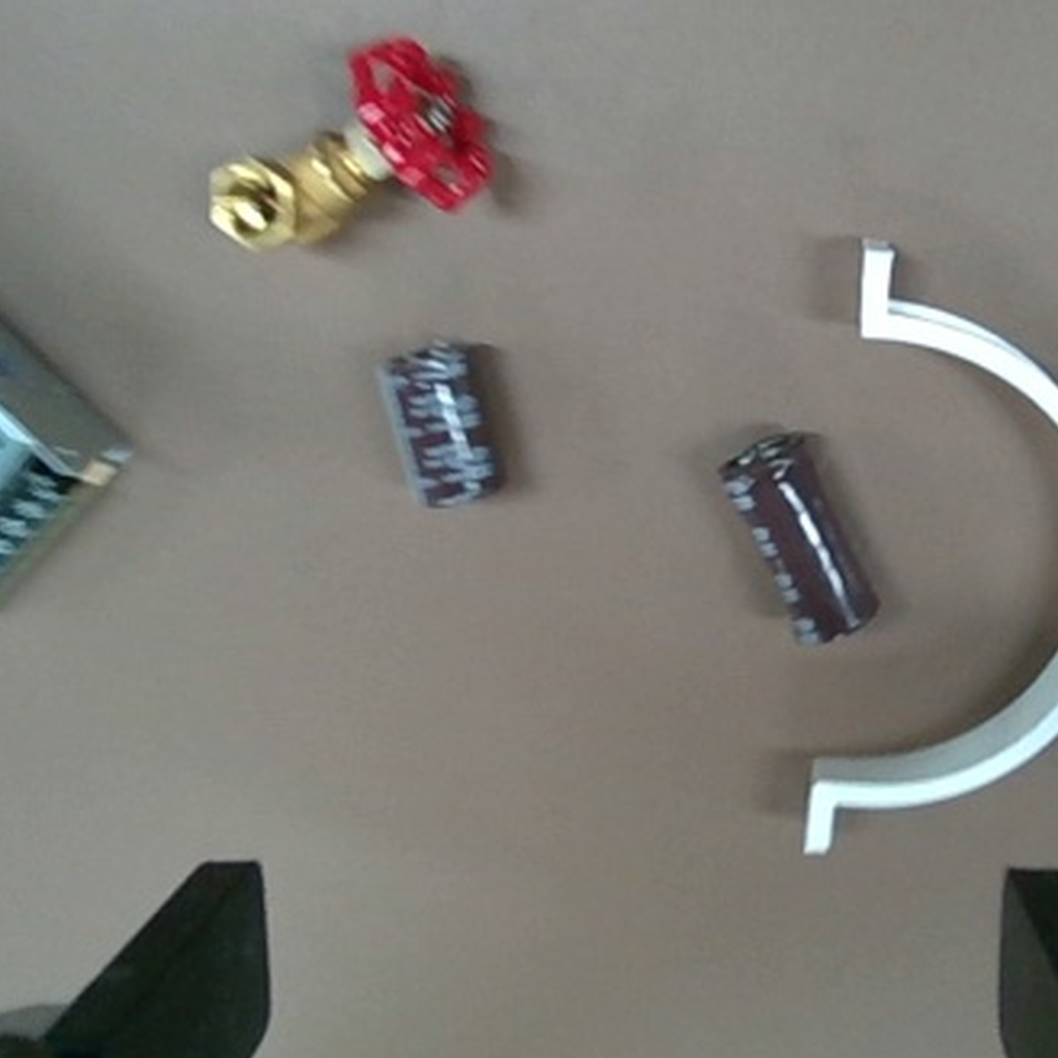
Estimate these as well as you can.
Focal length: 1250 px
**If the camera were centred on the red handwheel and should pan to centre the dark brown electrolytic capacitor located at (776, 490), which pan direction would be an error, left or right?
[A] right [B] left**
[B] left

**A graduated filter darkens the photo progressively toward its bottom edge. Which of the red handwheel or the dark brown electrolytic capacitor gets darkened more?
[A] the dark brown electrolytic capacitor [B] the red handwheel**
[A] the dark brown electrolytic capacitor

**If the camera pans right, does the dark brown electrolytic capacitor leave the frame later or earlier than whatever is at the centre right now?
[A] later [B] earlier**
[A] later

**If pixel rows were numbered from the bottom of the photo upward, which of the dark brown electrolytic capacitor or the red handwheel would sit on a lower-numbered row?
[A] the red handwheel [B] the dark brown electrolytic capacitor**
[B] the dark brown electrolytic capacitor

